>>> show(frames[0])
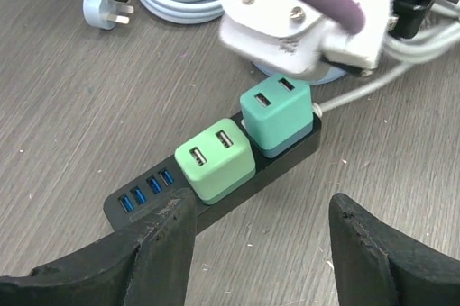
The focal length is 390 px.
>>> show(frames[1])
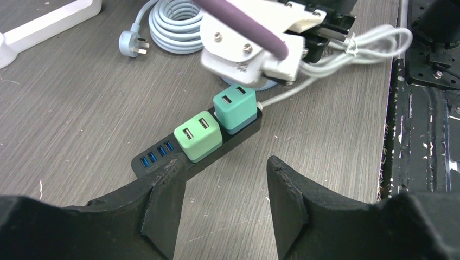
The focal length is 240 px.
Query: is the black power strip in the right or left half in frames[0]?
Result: left
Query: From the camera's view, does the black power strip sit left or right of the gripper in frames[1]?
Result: left
